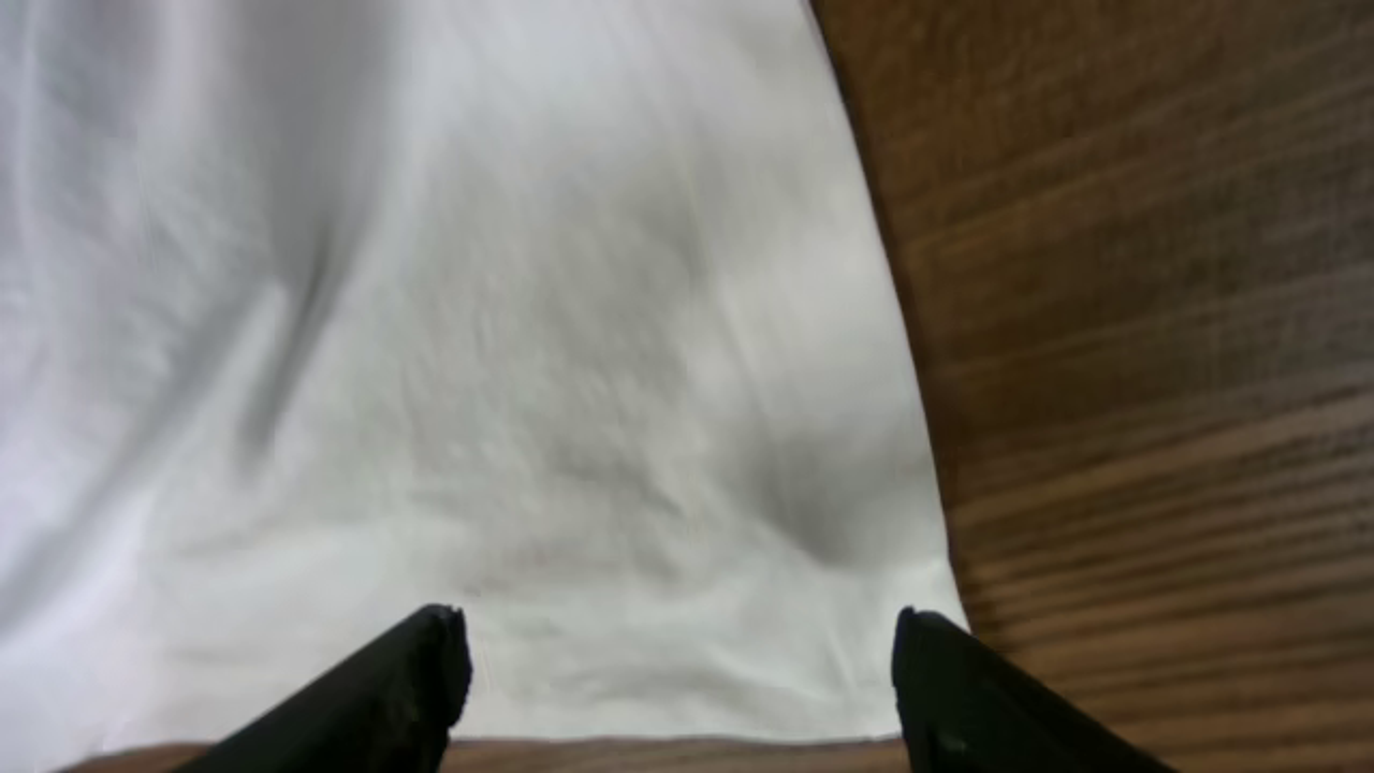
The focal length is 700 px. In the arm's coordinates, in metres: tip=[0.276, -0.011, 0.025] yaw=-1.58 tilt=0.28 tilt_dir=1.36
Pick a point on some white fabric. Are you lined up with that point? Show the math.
White fabric: pixel (456, 344)
Going straight down, the gripper lands at: (736, 502)
Error right in the image ≈ -0.056 m
Error up in the image ≈ 0.024 m
Image right, in the arm's axes = (cos(yaw), sin(yaw)) = (cos(-1.58), sin(-1.58)) = (-0.009, -1.000)
Image up, in the arm's axes = (-sin(yaw), cos(yaw)) = (1.000, -0.009)
Move = error right × image right + error up × image up = -0.056 × (-0.009, -1.000) + 0.024 × (1.000, -0.009) = (0.025, 0.056) m
New position = tip + move = (0.276, -0.011) + (0.025, 0.056) = (0.301, 0.045) m
Distance to move = √(0.025² + 0.056²) = 0.061 m
Lined up (within 0.02 m)? 0.061 ≥ 0.02, so no
